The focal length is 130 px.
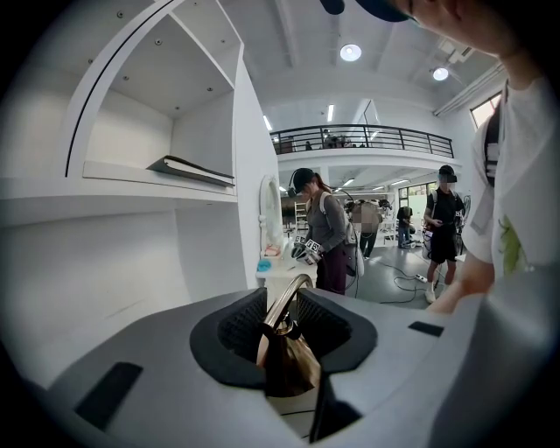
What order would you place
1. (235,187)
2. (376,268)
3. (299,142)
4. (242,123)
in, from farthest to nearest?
(299,142), (376,268), (242,123), (235,187)

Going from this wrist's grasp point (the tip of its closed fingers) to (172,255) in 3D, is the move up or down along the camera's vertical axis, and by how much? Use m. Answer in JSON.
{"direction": "down", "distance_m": 0.050}

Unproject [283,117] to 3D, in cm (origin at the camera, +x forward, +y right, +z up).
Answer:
(393.4, 10.6, 373.9)

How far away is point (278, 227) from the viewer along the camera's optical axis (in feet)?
5.440

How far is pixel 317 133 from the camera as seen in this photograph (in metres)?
3.535

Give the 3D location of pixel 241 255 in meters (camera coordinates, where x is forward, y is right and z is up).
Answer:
(0.315, -0.099, -0.079)

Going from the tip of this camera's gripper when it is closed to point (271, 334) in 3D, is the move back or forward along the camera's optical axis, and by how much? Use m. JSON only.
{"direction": "back", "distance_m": 0.026}

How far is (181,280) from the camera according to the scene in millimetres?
362

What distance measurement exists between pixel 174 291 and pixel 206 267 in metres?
0.151

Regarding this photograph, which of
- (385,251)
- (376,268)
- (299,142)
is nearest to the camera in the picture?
(376,268)

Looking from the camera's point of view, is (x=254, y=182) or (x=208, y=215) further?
(x=254, y=182)

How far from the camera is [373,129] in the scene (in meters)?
3.175

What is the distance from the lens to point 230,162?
0.911 ft

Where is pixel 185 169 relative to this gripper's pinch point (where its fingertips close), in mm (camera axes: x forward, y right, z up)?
(31, -131, 123)

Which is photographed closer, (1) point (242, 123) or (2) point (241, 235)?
(2) point (241, 235)

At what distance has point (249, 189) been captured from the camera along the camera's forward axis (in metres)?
0.934

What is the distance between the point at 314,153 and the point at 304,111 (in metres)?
1.952

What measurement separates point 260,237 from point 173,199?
98.2 centimetres

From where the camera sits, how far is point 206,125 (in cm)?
28.2

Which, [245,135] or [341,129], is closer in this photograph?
[245,135]

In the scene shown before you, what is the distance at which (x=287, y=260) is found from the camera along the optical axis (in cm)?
119.0

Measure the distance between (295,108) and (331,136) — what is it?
1.636 m

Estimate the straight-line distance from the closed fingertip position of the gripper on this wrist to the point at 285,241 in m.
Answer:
1.417

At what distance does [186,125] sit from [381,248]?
4598 mm

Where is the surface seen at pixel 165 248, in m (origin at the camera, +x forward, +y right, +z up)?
(0.322, -0.349, -0.075)

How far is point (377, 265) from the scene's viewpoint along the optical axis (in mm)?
2419

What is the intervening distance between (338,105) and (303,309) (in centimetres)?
557.4
